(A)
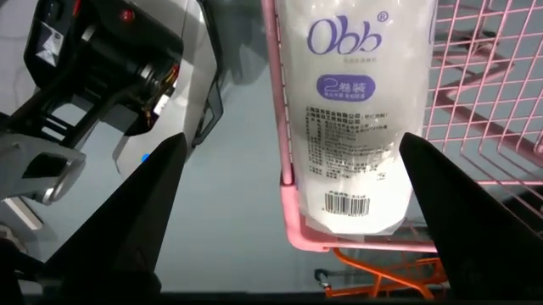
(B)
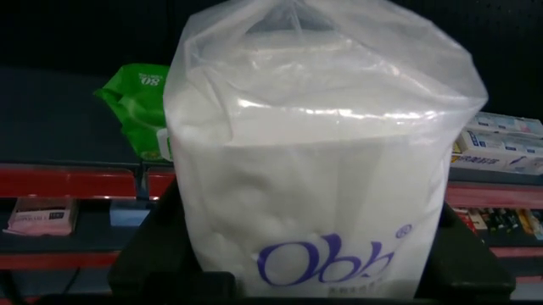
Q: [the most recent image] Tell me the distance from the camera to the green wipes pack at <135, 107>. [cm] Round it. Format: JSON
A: {"value_cm": 25}
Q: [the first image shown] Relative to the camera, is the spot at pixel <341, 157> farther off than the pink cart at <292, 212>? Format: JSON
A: {"value": false}
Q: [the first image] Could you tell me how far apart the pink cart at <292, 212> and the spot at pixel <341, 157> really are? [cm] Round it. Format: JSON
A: {"value_cm": 9}
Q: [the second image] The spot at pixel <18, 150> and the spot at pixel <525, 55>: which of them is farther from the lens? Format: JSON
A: {"value": "spot at pixel <525, 55>"}
